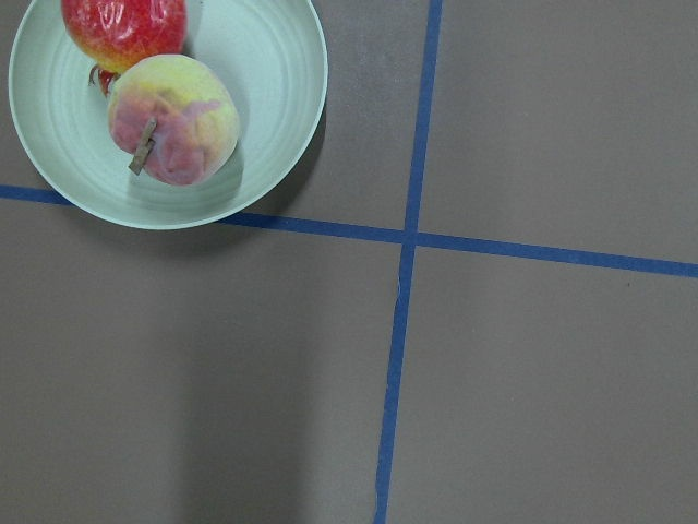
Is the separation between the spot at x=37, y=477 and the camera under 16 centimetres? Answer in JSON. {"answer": false}
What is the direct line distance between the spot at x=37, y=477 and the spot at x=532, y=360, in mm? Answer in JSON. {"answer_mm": 378}
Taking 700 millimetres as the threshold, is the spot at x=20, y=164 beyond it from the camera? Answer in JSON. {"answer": false}
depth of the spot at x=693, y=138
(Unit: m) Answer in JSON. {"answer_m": 0.396}
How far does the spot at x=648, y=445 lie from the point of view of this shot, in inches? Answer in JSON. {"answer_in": 14.8}
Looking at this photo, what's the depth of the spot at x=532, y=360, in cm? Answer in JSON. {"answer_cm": 38.0}
